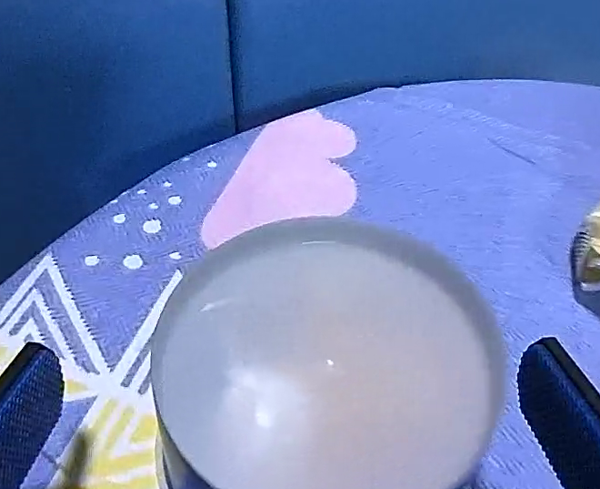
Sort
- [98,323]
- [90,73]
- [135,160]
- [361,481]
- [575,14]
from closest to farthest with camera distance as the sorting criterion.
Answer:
[361,481] → [98,323] → [90,73] → [135,160] → [575,14]

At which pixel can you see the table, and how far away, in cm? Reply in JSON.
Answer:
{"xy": [475, 178], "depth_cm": 21.2}

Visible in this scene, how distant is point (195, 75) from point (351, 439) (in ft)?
0.711

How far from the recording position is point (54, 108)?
243 millimetres

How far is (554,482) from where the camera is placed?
13.4cm

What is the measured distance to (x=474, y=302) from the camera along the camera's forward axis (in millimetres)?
112

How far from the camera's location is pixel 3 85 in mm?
222

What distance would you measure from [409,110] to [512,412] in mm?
141

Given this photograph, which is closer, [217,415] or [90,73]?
[217,415]

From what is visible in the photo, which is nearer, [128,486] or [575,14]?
[128,486]

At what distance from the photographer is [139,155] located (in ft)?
0.938

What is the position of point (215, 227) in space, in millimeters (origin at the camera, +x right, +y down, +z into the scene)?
(-29, -6, 191)

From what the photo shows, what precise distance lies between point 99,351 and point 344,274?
8.3 cm

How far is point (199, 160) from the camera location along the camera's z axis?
0.696ft

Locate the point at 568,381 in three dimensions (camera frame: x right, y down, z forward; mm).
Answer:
(49, 26, 93)

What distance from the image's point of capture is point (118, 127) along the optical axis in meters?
0.268

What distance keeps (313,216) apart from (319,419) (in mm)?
108

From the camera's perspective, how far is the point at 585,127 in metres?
0.238
